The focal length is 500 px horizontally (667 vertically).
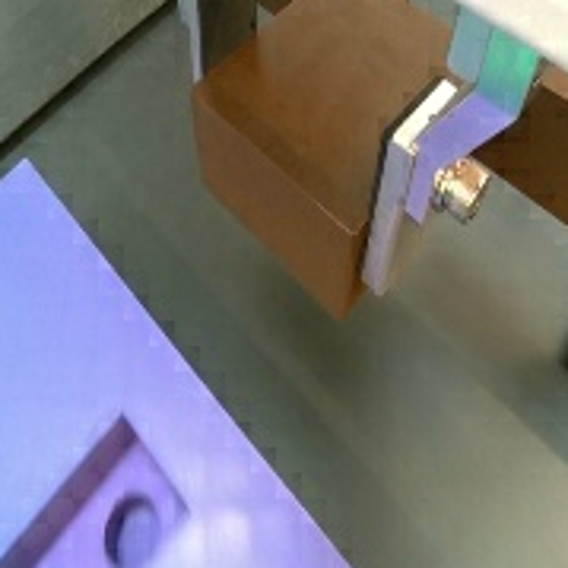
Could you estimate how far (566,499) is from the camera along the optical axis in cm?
19.7

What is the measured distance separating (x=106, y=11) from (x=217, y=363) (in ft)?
0.61

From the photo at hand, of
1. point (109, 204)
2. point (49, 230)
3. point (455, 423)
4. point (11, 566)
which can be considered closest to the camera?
point (11, 566)

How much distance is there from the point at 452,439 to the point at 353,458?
4.1cm

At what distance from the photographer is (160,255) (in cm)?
24.7

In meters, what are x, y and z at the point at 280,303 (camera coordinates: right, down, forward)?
(-0.002, 0.007, 0.235)

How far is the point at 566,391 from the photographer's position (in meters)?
0.21

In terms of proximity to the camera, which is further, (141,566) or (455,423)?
(455,423)

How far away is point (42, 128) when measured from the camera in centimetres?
28.6

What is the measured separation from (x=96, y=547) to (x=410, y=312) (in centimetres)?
14.9

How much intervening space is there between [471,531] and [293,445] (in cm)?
7.2

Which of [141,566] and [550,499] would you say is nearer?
[141,566]

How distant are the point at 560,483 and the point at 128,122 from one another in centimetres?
25.3

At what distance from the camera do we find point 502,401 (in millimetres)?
213

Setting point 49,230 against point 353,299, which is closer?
point 353,299

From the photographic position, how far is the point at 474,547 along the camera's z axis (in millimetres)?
191

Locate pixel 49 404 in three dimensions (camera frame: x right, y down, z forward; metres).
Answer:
(-0.077, 0.030, 0.161)

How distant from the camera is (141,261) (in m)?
0.25

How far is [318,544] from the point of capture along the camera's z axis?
142 mm

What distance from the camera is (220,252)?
0.810 feet

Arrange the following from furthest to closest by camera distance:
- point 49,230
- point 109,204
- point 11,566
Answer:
point 109,204 → point 49,230 → point 11,566

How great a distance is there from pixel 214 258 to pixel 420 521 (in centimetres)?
12.8

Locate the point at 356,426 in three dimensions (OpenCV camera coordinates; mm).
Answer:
(30, 45, 210)
